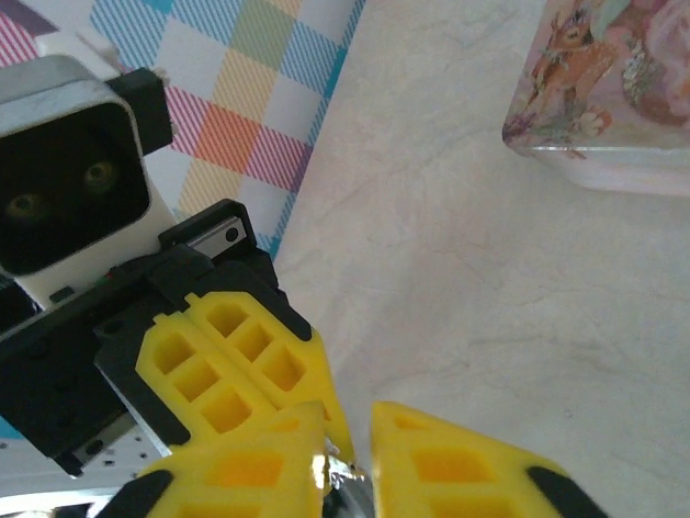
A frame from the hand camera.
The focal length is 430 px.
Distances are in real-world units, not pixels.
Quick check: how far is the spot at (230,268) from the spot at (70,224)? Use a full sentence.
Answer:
The distance of the spot at (230,268) from the spot at (70,224) is about 5 cm.
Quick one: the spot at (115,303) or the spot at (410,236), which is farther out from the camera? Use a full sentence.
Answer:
Of the spot at (410,236) and the spot at (115,303), the camera is farther from the spot at (410,236).
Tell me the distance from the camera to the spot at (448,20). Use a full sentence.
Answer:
The spot at (448,20) is at a depth of 49 cm.
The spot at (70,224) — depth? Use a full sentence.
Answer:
Along the camera's viewing axis, the spot at (70,224) is 11 cm out.
